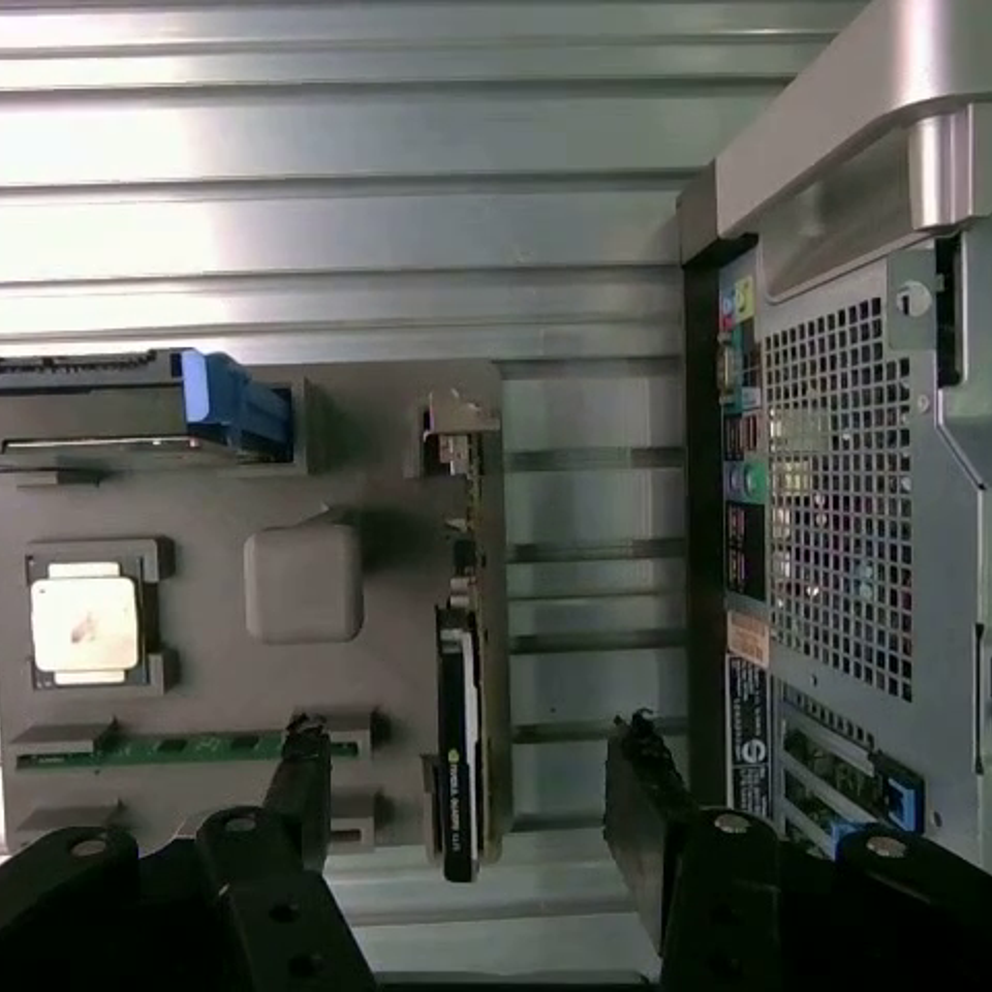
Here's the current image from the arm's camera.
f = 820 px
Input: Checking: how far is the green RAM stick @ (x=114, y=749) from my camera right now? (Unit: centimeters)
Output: 33.1
